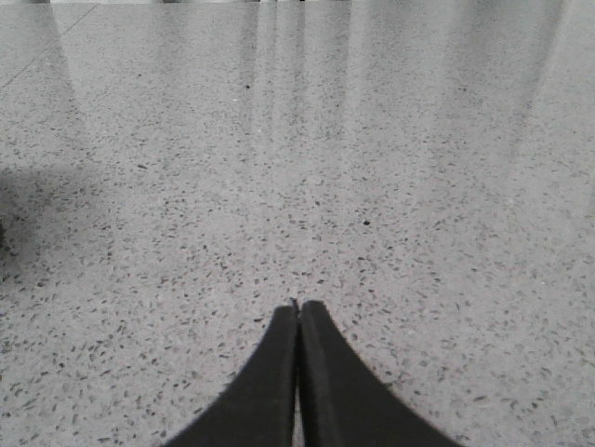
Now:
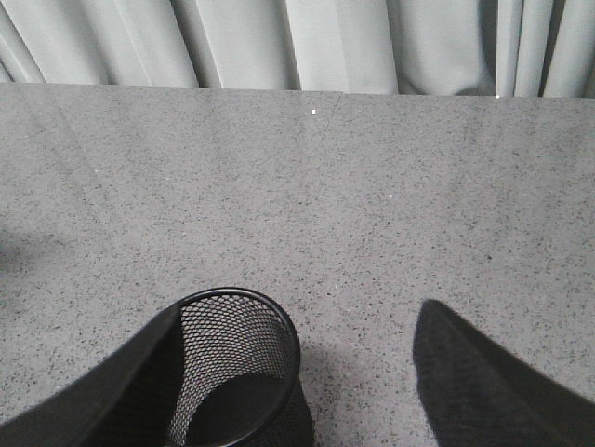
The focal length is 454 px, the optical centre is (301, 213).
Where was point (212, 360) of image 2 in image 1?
out of view
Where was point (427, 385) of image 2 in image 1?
on the gripper
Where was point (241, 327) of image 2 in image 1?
out of view
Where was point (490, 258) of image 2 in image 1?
[248, 87]
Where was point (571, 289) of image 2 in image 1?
[325, 96]
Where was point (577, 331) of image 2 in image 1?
[331, 120]
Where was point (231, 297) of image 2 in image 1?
out of view
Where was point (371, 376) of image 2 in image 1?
[98, 180]
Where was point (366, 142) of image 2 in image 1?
[122, 29]
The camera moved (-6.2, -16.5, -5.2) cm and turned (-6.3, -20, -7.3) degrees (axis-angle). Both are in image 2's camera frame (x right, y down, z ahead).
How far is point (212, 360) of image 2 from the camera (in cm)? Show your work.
Match in image 1: out of view, so can't triangulate
Depth ~ 29.2 cm
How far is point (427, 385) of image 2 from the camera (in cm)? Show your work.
Match in image 1: it moves with the camera, so can't triangulate
Depth ~ 10.6 cm
